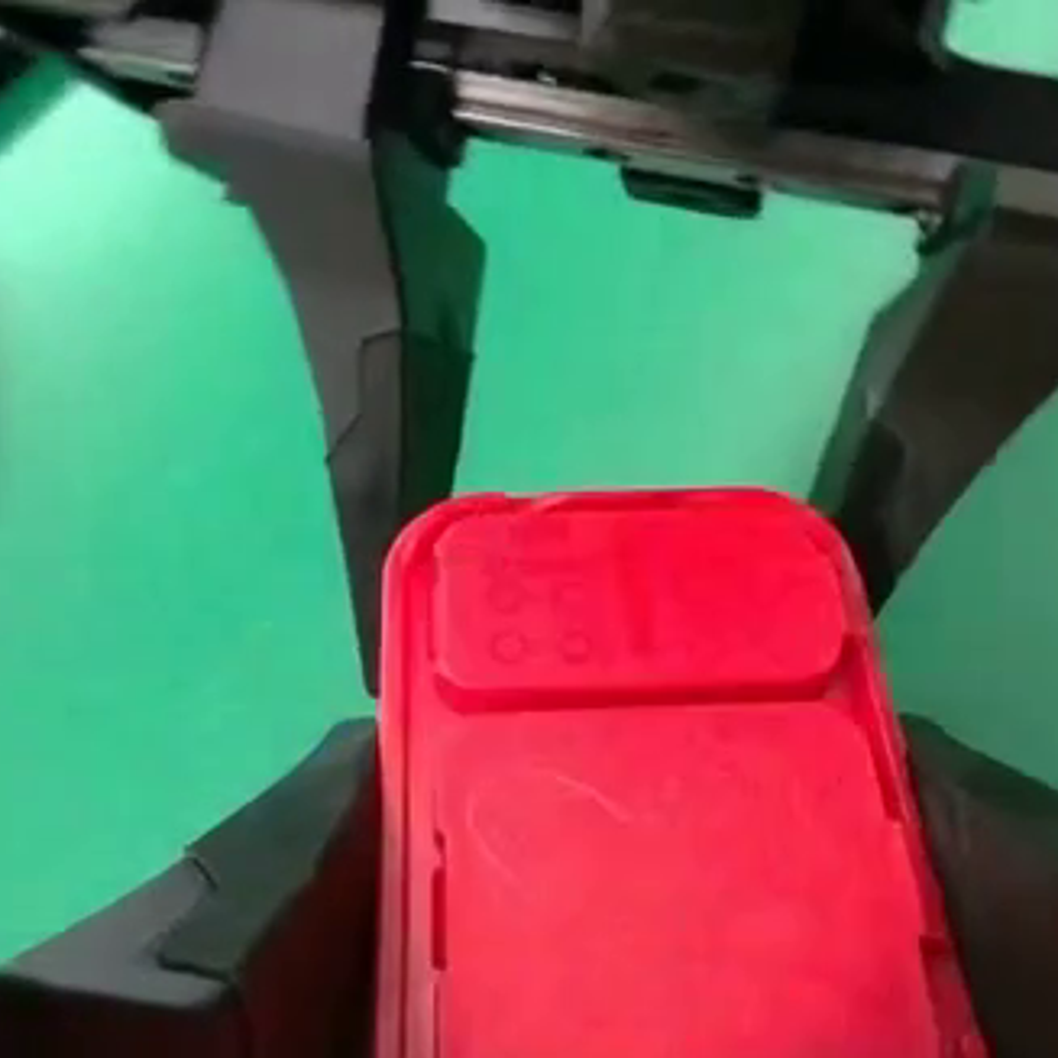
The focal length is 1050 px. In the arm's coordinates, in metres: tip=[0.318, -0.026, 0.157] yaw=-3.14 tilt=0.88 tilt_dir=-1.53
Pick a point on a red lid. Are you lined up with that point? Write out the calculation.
Red lid: pixel (661, 813)
Where the gripper would land if lowered vertically: (637, 774)
Error right in the image ≈ 0.001 m
Error up in the image ≈ -0.010 m
Image right, in the arm's axes = (cos(yaw), sin(yaw)) = (cos(-3.14), sin(-3.14)) = (-1.000, -0.002)
Image up, in the arm's axes = (-sin(yaw), cos(yaw)) = (0.002, -1.000)
Move = error right × image right + error up × image up = 0.001 × (-1.000, -0.002) + (-0.010) × (0.002, -1.000) = (-0.001, 0.010) m
Goal = tip + move = (0.318, -0.026) + (-0.001, 0.010) = (0.317, -0.016) m
Distance to move = √((-0.001)² + 0.010²) = 0.010 m
Lined up (within 0.02 m)? 0.010 < 0.02, so yes
